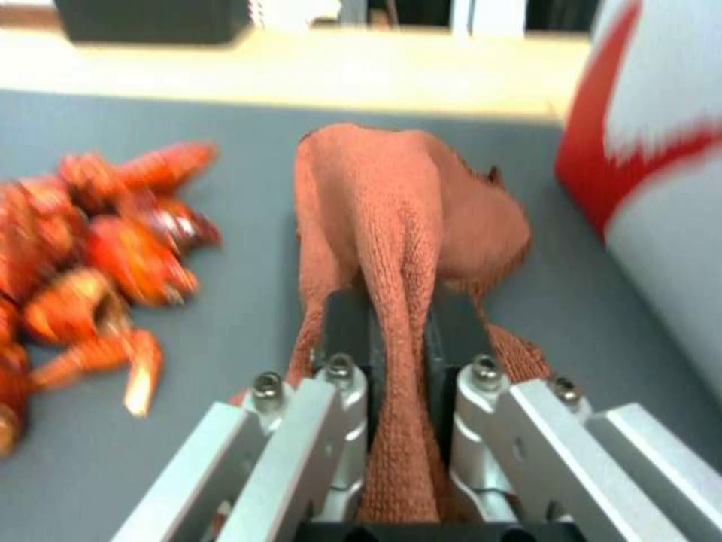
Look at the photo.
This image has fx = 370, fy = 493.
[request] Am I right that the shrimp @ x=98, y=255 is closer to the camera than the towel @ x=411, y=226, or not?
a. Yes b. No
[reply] b
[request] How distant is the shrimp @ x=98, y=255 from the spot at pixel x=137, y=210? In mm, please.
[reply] 30 millimeters
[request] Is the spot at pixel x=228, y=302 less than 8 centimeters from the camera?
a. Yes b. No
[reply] b
